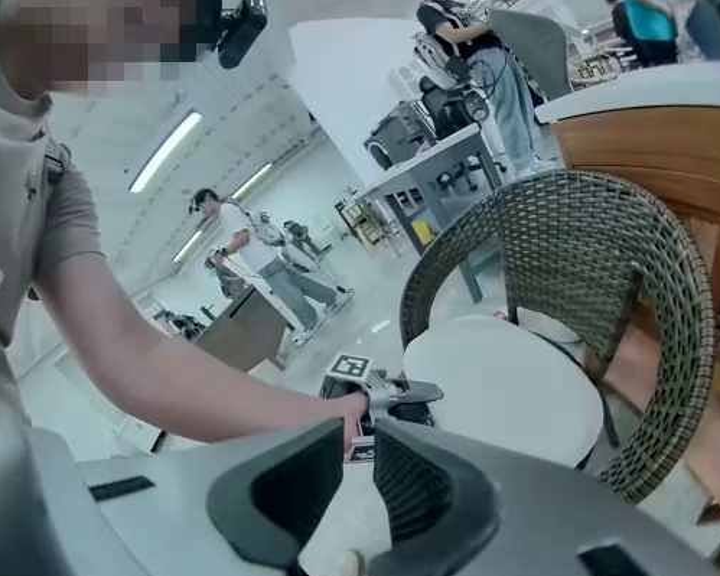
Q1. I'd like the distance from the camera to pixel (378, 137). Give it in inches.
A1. 95.9 in from the camera.

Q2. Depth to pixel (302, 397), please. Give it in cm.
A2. Approximately 25.3 cm.

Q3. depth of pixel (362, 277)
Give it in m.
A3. I'd say 2.549 m.

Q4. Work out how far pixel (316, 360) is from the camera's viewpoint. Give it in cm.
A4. It's about 169.0 cm away.

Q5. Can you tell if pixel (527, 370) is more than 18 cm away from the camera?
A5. Yep.

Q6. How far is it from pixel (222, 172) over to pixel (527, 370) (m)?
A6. 5.392 m

